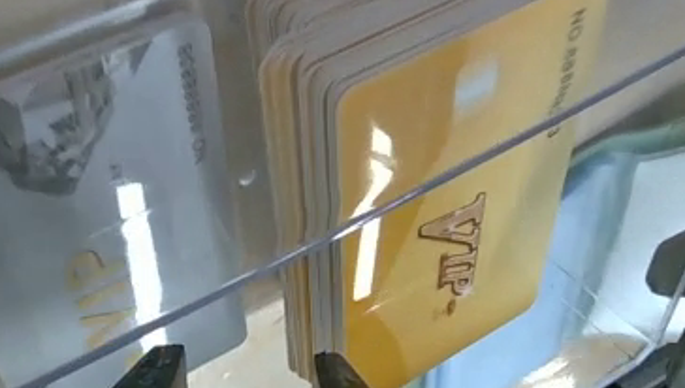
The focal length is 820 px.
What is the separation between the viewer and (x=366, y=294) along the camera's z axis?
0.500ft

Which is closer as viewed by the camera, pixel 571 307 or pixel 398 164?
pixel 398 164

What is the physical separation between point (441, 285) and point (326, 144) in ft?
0.17

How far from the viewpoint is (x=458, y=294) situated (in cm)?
17.2

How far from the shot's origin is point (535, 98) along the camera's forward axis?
0.15m

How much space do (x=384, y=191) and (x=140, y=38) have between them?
1.85 inches

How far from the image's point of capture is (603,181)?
257 mm

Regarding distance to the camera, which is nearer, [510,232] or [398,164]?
[398,164]

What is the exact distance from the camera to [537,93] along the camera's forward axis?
14.8 cm

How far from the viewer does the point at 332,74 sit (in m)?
0.12

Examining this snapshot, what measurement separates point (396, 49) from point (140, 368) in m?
0.06

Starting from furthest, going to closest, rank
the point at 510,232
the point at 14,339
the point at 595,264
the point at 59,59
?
the point at 595,264 > the point at 510,232 > the point at 14,339 > the point at 59,59

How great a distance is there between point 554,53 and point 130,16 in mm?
71

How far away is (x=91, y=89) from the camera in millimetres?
128

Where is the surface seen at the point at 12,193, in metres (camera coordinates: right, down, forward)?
(-0.054, 0.000, 0.129)

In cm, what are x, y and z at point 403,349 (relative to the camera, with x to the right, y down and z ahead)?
(1.2, 3.3, 17.1)

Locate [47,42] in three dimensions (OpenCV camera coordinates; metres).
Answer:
(-0.047, -0.024, 0.127)

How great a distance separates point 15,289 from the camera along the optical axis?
0.463ft

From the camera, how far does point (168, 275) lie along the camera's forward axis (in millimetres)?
166

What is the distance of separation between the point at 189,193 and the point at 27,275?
0.03 metres

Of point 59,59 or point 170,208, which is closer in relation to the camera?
point 59,59

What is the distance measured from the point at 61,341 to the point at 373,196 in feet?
0.23

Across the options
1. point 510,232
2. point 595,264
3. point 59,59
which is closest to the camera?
point 59,59
